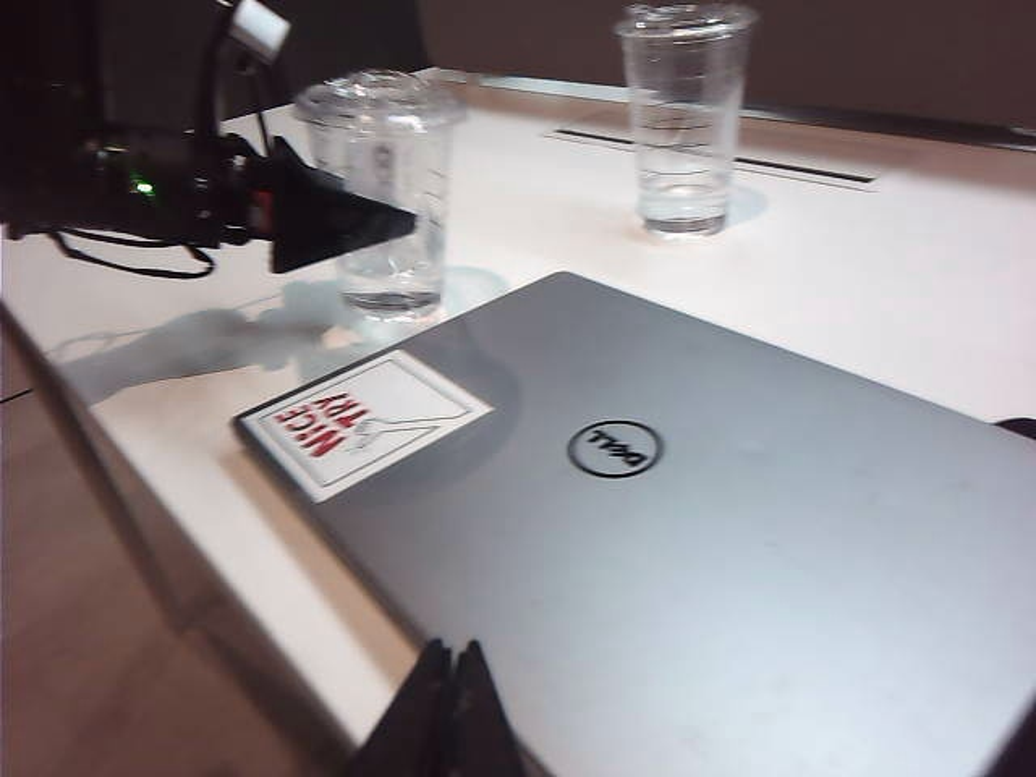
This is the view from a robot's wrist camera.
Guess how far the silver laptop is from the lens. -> ~26.2cm.
